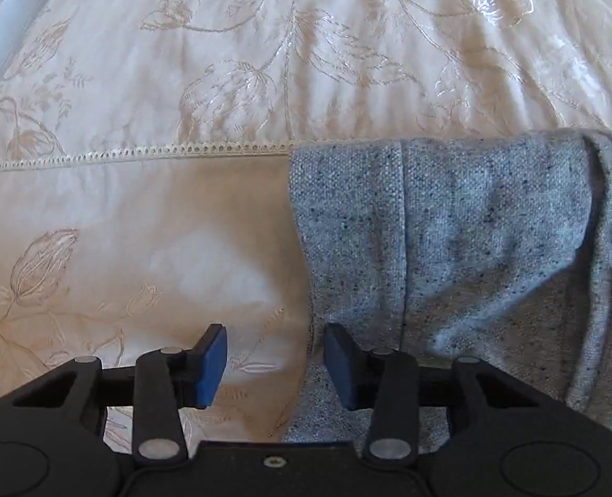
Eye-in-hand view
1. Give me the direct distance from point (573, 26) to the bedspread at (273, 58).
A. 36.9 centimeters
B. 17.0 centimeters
B
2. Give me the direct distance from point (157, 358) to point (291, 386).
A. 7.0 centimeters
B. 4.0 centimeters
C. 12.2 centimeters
A
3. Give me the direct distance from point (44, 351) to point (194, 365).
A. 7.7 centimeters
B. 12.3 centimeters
B
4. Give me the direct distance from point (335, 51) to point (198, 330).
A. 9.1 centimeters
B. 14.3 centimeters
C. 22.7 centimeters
B
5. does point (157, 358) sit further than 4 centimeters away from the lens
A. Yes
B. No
A
